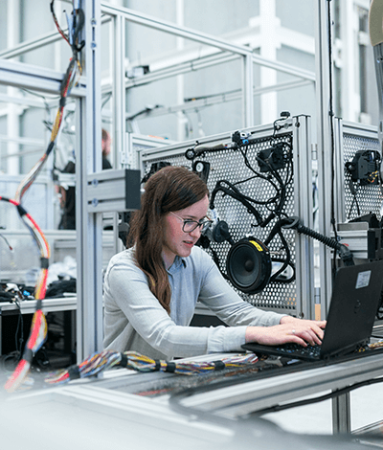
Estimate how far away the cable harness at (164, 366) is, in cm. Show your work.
Endpoints: (52, 374), (257, 361)
True size ≈ 33.7 cm
Size in the image = √((257 − 52)² + (374 − 361)²) = 205 px
Focal length ≈ 550 px
Depth = focal length × true size ÷ size in the image = 550 × 33.7 ÷ 205 = 90.4 cm
